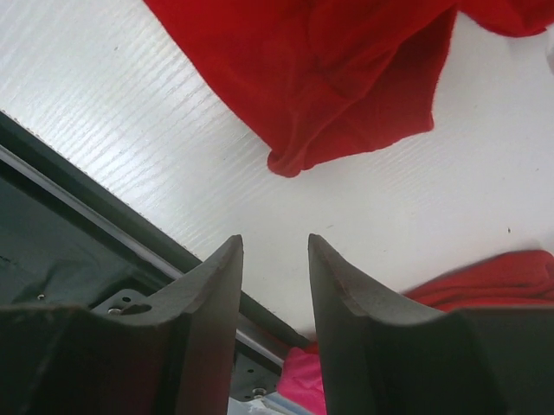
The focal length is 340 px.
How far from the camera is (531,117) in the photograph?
0.174 meters

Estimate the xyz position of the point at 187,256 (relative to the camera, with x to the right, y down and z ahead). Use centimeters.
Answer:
(-7.0, 2.4, 23.7)

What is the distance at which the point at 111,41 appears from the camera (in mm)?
148

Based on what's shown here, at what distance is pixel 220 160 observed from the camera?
0.621ft

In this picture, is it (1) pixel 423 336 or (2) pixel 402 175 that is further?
(2) pixel 402 175

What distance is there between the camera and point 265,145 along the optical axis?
185 millimetres

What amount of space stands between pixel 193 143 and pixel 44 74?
0.257 ft

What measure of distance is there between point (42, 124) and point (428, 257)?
253 mm

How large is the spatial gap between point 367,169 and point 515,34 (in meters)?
0.090

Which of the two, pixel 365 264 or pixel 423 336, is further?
pixel 365 264

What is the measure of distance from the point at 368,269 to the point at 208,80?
16.6cm

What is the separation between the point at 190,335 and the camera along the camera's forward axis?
6.7cm

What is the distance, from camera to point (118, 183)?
197 millimetres

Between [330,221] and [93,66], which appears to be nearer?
[93,66]

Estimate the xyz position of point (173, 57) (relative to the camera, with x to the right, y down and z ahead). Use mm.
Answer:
(-54, -79, 154)

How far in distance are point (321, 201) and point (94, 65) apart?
142 mm

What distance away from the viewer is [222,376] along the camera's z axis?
3.75 inches

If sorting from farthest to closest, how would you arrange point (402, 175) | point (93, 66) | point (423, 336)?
1. point (402, 175)
2. point (93, 66)
3. point (423, 336)

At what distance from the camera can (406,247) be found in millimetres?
230

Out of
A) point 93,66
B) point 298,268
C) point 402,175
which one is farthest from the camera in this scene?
point 298,268

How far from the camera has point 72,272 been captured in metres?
0.235

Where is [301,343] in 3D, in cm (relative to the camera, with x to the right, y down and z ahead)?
(1.4, 10.9, 29.9)

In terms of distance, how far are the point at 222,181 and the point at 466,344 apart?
0.178 meters
